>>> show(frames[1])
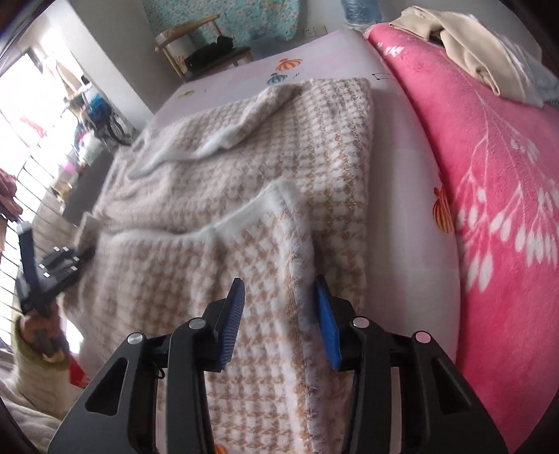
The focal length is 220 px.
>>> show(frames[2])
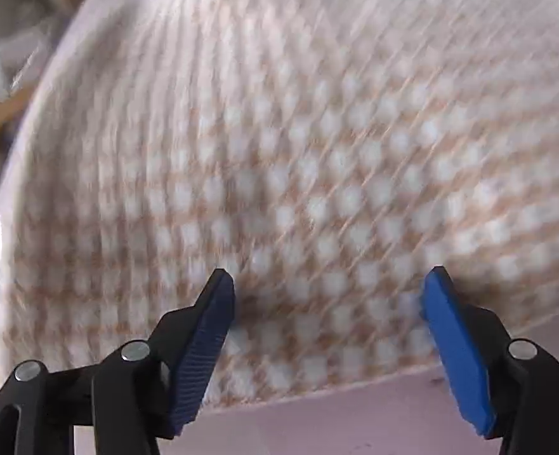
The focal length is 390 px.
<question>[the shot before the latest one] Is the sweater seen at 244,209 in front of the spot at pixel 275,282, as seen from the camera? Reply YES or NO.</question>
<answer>NO</answer>
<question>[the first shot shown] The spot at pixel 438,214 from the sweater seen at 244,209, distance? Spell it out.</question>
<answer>Fourteen centimetres</answer>
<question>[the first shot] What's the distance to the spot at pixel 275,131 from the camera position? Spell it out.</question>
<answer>Twenty centimetres</answer>
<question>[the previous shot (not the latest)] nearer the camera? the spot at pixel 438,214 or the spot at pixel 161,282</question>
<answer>The spot at pixel 438,214</answer>
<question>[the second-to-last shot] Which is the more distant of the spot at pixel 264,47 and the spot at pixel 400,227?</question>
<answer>The spot at pixel 264,47</answer>
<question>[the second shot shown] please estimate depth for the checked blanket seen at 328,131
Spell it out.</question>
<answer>Thirteen centimetres</answer>
